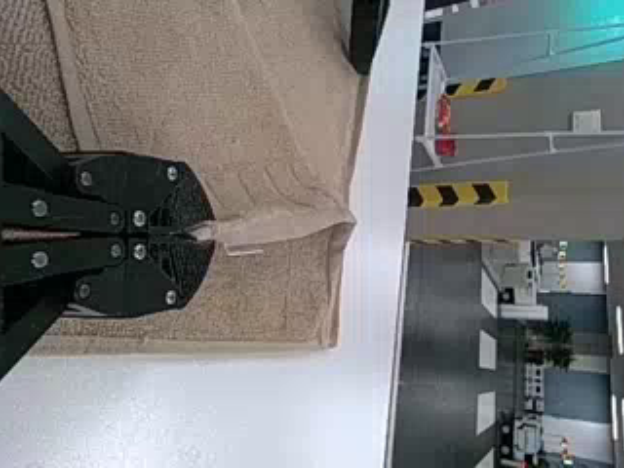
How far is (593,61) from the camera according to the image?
1.974m

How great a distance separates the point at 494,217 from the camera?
89.95 inches

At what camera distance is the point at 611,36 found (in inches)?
72.11

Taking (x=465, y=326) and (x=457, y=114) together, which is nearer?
(x=457, y=114)

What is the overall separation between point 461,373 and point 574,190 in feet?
11.892

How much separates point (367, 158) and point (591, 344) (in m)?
14.999

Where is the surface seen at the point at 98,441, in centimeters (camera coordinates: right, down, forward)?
(-11.3, 11.1, 23.7)

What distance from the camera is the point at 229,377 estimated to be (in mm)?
316

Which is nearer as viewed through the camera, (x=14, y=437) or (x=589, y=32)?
(x=14, y=437)

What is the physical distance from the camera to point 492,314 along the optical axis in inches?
284.97

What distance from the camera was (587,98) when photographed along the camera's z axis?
6.313 feet

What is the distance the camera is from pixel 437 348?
13.096 ft

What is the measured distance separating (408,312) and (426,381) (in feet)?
2.700

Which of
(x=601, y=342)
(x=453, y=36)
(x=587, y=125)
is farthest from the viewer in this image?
(x=601, y=342)

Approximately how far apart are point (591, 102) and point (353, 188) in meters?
2.015

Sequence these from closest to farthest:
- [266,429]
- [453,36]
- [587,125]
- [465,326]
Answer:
[266,429]
[587,125]
[453,36]
[465,326]

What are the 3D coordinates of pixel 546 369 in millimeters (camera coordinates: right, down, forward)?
(7683, 4446, 13090)

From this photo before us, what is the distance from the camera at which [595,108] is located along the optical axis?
1892 mm

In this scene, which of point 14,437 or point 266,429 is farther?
point 266,429

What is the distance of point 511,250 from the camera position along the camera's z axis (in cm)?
669.6

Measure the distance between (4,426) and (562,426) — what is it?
15.814 m

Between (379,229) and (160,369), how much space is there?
33.2 centimetres

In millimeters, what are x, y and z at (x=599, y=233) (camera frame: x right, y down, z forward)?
(1651, -5, 2264)
